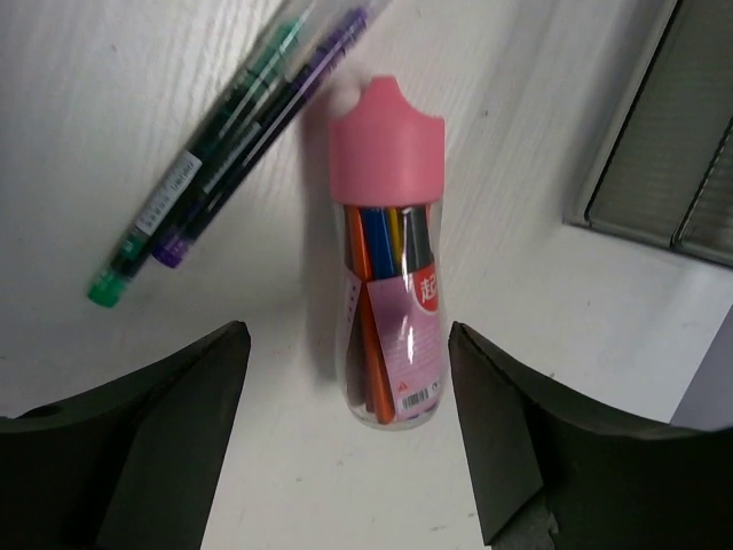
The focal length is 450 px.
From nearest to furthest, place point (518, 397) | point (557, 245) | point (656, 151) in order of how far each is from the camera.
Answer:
point (518, 397), point (656, 151), point (557, 245)

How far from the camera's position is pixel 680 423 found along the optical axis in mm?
436

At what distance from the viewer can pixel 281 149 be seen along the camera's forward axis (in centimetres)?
16.6

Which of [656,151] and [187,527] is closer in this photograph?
[187,527]

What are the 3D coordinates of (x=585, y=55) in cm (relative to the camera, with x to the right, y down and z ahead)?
(10.9, -11.2, 22.1)

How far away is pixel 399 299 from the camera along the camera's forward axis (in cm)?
16.5

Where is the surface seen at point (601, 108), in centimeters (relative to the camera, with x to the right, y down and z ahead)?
(12.6, -9.3, 23.8)

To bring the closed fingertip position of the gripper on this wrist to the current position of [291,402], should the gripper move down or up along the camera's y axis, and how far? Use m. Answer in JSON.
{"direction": "down", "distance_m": 0.039}

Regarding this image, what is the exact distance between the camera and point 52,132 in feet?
0.433

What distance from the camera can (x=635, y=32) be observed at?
9.08 inches

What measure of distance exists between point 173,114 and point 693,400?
0.505 m

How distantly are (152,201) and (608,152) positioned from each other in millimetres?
235

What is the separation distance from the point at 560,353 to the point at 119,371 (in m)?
0.259

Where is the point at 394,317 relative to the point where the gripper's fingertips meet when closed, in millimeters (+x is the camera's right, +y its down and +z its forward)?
(17, -3, 17)

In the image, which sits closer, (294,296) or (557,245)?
(294,296)

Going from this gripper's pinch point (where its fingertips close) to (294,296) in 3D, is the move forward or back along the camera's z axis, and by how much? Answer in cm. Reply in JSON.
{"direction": "forward", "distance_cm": 4.0}

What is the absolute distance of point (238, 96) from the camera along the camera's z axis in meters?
0.148

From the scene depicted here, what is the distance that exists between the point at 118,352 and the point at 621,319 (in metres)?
0.317

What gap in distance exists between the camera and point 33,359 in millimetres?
150

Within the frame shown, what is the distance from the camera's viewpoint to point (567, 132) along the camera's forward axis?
232mm

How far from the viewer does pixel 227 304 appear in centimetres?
17.6

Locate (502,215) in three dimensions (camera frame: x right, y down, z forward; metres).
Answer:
(0.070, -0.034, 0.231)

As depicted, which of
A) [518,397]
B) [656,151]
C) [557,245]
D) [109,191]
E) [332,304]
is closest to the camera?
[518,397]

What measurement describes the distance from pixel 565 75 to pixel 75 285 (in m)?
0.232

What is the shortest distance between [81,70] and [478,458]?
0.156m

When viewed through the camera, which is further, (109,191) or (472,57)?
(472,57)

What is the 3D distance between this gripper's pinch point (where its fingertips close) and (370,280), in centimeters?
2.3
